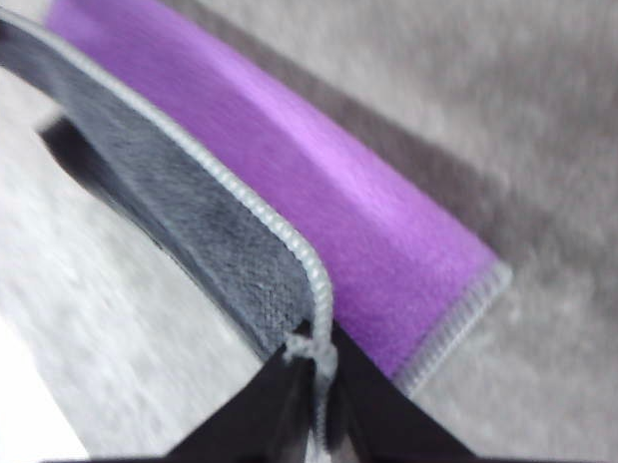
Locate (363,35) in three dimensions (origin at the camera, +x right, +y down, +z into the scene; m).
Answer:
(0.019, -0.069, 0.158)

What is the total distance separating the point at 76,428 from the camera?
36.1 cm

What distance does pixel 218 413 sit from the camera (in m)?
0.079

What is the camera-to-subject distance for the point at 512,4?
0.424 ft

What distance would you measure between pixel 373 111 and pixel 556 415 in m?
0.116

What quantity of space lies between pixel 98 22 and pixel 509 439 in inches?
10.28

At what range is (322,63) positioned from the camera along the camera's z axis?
170 mm

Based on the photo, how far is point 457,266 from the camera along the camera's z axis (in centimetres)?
14.9

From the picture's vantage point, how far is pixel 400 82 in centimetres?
15.3

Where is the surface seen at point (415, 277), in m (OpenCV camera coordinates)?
(0.037, 0.016, 0.156)

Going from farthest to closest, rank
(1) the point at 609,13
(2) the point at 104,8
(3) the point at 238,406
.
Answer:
(2) the point at 104,8
(1) the point at 609,13
(3) the point at 238,406

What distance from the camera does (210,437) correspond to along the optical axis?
0.072 m

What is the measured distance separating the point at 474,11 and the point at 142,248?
209 millimetres

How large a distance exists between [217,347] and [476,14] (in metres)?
0.190

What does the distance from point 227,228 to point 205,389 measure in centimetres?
11.4

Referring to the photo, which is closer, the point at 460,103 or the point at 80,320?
the point at 460,103

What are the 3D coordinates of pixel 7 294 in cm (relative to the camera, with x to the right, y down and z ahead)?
(-26.1, 5.5, 39.8)

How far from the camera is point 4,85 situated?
33.4cm

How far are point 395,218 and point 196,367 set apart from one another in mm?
153

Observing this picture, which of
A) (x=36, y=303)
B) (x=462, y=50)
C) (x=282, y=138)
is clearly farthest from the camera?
(x=36, y=303)

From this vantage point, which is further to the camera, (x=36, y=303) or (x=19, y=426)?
(x=19, y=426)

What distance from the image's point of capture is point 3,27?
0.207 meters

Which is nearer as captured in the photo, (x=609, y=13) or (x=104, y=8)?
(x=609, y=13)
